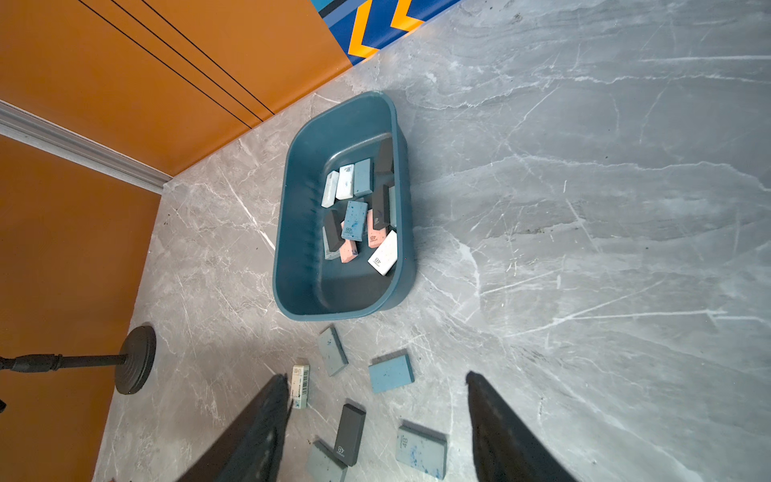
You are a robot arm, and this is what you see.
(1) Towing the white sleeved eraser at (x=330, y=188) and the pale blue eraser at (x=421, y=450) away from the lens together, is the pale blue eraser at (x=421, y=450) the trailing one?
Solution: Yes
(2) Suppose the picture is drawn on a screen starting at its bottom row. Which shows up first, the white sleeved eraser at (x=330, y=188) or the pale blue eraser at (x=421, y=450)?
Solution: The pale blue eraser
